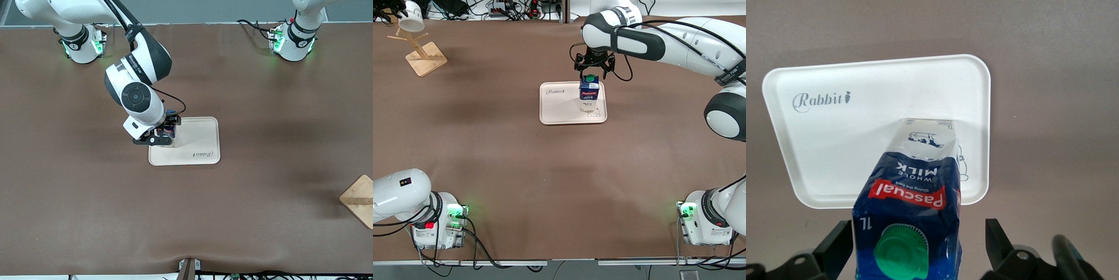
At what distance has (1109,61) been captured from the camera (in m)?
0.281

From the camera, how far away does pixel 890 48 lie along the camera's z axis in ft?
0.949

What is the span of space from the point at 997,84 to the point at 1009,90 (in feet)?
0.060

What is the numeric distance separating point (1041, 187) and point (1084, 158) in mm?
74

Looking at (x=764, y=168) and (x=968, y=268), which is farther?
(x=968, y=268)

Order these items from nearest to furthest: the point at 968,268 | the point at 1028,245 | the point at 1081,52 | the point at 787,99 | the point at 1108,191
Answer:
1. the point at 1081,52
2. the point at 787,99
3. the point at 1108,191
4. the point at 1028,245
5. the point at 968,268

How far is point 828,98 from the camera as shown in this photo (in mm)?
311

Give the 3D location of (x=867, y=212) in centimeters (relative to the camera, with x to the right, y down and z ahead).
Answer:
(-3.8, 4.1, 13.0)

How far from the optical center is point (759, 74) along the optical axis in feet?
1.013

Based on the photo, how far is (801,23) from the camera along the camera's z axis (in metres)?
0.284

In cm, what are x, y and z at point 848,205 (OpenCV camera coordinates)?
(-14.2, 10.7, 37.1)

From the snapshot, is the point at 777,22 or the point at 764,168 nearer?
the point at 777,22

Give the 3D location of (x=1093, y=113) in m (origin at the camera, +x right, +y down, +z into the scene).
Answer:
(0.217, -0.038, 0.305)

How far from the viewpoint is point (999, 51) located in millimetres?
284

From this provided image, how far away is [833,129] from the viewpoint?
12.88 inches

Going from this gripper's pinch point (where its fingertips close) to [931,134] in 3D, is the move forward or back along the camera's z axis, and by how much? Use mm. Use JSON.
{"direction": "forward", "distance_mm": 92}

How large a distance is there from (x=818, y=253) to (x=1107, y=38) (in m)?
0.362

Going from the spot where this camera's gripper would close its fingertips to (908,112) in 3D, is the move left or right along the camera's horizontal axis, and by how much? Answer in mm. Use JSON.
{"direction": "left", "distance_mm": 25}

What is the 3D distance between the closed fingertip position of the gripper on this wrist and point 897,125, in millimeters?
181

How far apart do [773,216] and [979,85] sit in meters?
0.412

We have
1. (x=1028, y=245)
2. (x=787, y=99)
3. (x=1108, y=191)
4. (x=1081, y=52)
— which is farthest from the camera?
(x=1028, y=245)

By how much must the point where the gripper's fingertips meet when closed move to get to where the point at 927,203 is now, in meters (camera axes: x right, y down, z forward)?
(0.007, -0.022, -0.027)

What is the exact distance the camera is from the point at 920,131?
25.8cm

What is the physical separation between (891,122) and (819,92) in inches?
4.21

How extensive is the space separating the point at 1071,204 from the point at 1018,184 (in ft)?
0.314

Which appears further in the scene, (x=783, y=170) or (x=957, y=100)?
(x=783, y=170)

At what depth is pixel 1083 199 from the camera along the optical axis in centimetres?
35.3
